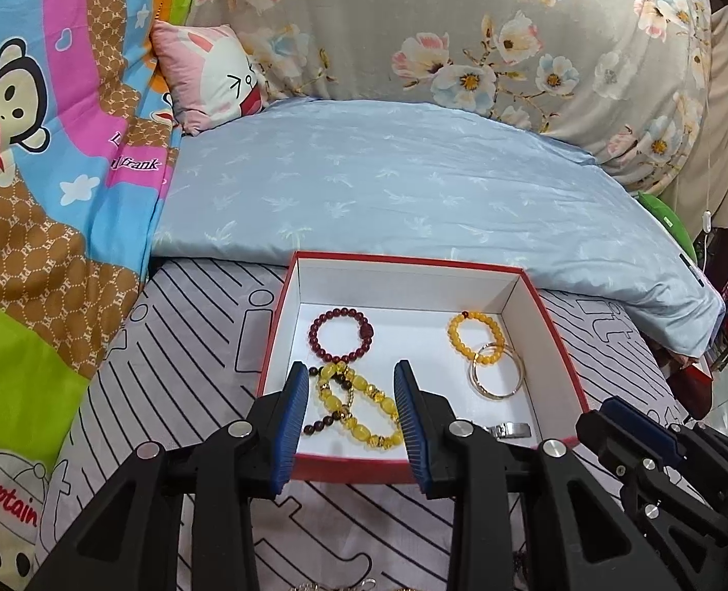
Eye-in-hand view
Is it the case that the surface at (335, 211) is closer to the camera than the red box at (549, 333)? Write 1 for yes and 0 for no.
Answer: 0
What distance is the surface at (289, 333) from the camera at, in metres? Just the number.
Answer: 0.269
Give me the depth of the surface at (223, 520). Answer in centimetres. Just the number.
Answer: 4.6
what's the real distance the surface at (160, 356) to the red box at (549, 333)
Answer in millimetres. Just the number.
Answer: 356
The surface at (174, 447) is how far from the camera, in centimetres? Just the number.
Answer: 19.3
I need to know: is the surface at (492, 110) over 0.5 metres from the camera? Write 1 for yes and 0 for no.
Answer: 1
